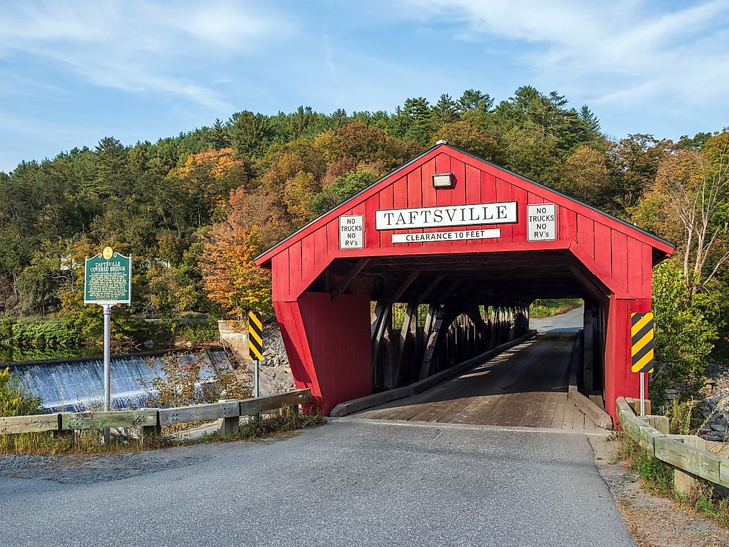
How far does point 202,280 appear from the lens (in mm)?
48927

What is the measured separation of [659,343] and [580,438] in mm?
13048

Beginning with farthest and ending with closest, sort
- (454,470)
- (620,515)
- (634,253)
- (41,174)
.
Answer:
(41,174) → (634,253) → (454,470) → (620,515)

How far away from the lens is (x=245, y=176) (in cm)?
7001

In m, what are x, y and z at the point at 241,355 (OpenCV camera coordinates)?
(-7.14, 4.77, 37.08)

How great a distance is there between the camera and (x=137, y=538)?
15.8ft

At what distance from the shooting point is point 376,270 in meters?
13.6

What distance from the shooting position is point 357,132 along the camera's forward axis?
57219mm

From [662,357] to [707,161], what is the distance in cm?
1890

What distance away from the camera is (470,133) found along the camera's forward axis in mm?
54707

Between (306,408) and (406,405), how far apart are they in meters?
2.90

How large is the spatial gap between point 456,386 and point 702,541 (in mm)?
12182

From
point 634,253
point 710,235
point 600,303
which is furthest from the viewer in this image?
point 710,235

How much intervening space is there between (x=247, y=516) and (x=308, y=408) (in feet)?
18.6

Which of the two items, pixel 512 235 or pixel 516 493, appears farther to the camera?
pixel 512 235

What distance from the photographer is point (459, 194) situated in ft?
34.1

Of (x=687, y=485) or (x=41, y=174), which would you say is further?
(x=41, y=174)

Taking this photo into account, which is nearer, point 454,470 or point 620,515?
point 620,515

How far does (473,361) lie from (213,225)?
36249 millimetres

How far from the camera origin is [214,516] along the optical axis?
5.37m

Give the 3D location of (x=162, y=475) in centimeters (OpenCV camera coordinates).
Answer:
(-219, 219, 691)

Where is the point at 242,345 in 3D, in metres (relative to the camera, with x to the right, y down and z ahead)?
(-7.28, 4.26, 37.99)

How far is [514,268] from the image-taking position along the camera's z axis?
46.8 feet
